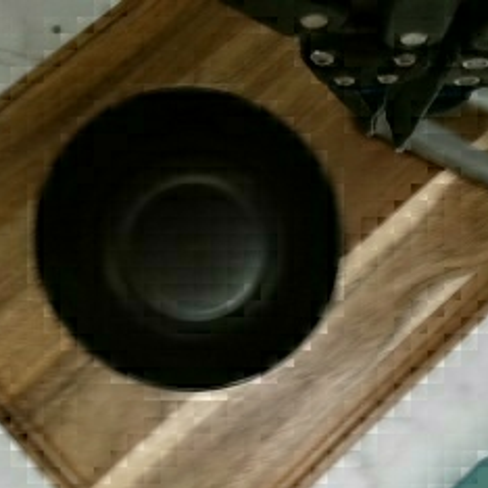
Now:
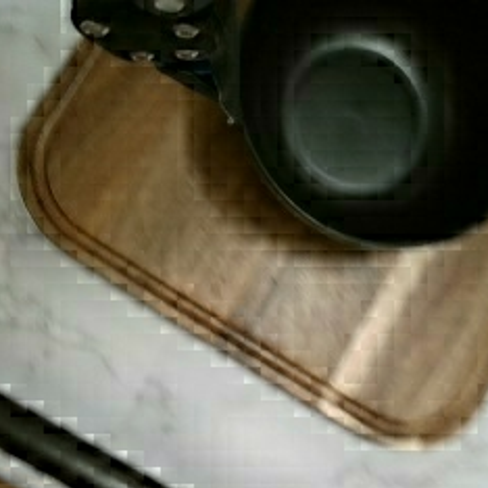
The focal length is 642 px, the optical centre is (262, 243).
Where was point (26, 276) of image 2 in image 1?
out of view
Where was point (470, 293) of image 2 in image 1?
[256, 440]
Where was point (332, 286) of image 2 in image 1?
[126, 394]
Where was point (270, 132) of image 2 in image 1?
[101, 239]
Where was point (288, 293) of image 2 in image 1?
[79, 389]
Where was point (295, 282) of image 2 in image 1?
[88, 381]
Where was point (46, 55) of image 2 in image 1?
out of view
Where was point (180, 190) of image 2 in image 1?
[11, 269]
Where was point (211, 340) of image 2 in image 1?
out of view
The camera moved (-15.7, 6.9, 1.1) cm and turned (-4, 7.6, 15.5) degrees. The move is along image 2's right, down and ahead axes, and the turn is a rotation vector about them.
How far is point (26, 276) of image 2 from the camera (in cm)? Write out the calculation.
Match in image 1: out of view, so can't triangulate
Estimated depth ≈ 36.8 cm
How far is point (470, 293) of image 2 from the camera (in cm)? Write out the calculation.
Match in image 1: (256, 440)
Lens distortion: small
Without the rotation = (256, 440) rotated by (4, -7.6, -15.5) degrees = (219, 399)
Shift in x = 219 - 470 = -251 px
Pixels from centre = 219 - 262 = -43 px
Depth = (focal length × move right - pixels from centre × move ahead) / shift = (642 × (-15.7) - (-43) × 1.1) / (-251) = (-10079.4 - (-47.3)) / (-251) = -10032.1 / (-251) = 40.0 cm
